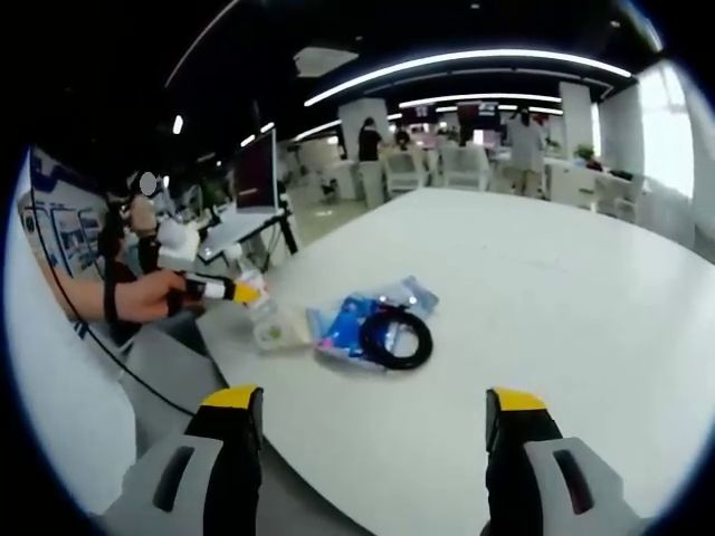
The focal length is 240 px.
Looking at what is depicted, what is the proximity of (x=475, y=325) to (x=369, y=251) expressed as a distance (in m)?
0.362

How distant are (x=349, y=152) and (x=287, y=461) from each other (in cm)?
545.3

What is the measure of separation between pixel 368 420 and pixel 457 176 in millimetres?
2605

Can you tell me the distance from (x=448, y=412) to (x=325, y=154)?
5.461 metres

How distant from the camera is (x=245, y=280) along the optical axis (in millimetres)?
367

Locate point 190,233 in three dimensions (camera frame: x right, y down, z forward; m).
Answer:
(-0.273, -0.074, 0.287)

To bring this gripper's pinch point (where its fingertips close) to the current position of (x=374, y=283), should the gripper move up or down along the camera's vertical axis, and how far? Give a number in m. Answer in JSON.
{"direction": "up", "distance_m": 0.053}

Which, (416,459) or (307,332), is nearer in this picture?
(416,459)

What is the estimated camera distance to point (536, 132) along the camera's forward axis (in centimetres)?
165.2

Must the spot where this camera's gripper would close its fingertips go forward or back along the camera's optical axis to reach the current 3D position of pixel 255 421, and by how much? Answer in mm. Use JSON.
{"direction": "back", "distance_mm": 48}

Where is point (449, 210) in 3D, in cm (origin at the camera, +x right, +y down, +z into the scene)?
(30.1, -26.2, 81.0)

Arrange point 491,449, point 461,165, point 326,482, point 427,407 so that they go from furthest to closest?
point 461,165 > point 427,407 > point 326,482 > point 491,449

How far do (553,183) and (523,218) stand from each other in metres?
2.378

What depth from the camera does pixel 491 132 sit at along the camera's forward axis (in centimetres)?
237.3

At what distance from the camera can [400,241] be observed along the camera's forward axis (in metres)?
0.653

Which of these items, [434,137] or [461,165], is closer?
[461,165]

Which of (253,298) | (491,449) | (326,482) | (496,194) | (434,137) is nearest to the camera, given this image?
(491,449)

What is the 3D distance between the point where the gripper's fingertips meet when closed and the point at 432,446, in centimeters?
16.6

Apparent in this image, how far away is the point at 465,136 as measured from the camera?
2200 millimetres

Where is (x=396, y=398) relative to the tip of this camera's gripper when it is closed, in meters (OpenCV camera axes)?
(0.025, 0.094, 0.150)

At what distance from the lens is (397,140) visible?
246.3cm

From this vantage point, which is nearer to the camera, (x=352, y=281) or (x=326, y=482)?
(x=326, y=482)

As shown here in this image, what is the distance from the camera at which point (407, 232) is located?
2.281 ft

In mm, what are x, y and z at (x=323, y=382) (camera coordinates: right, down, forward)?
(-63, 145, 317)

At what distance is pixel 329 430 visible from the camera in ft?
0.828

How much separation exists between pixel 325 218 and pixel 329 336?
3.158m

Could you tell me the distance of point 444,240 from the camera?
610 mm
